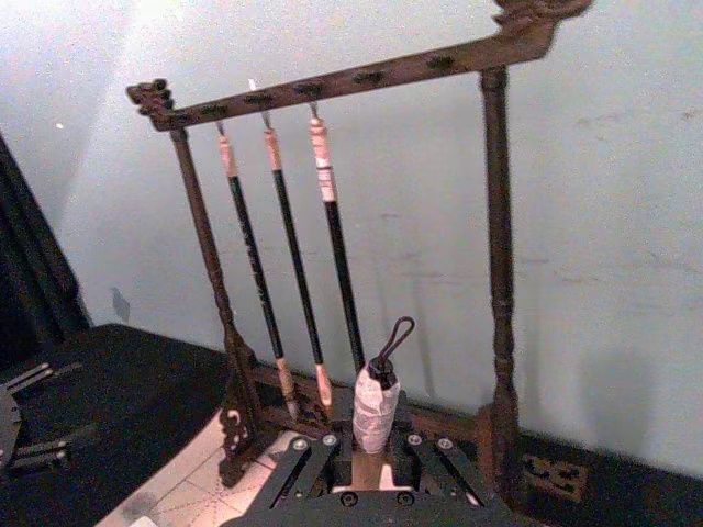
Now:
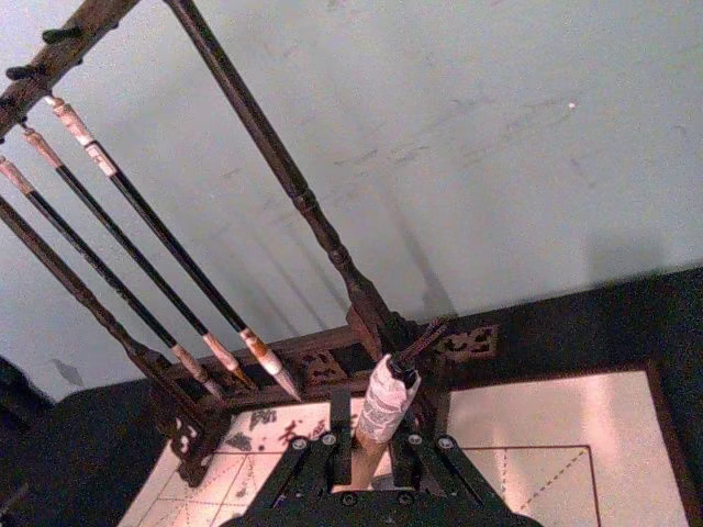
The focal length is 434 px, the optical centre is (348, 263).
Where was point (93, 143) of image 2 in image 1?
[328, 168]
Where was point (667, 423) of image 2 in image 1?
out of view
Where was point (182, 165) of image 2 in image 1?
[345, 188]
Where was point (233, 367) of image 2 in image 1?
[328, 402]
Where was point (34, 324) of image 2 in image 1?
[116, 252]
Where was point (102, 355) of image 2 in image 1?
[163, 306]
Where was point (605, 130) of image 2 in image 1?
out of view
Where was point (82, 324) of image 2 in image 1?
[161, 272]
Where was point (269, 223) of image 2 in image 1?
[399, 273]
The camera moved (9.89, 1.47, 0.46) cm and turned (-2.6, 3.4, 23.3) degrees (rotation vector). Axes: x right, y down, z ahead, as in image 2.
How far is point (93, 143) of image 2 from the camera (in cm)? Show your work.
In image 1: (328, 168)
Lens distortion: small
Without the rotation = (328, 168) rotated by (2.6, -3.4, -23.3) degrees = (262, 168)
Parallax in x = 262 - 93 = 169 px
Pixels from centre = 262 - 348 = -86 px
Depth = (focal length · move right - pixels from centre · move ahead) / parallax = (434 · 9.89 - (-86) · 0.46) / 169 = (4292.26 - (-39.56)) / 169 = 4331.82 / 169 = 25.6 cm
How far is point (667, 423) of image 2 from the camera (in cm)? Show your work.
In image 1: out of view, so can't triangulate
Estimated depth ≈ 24.1 cm
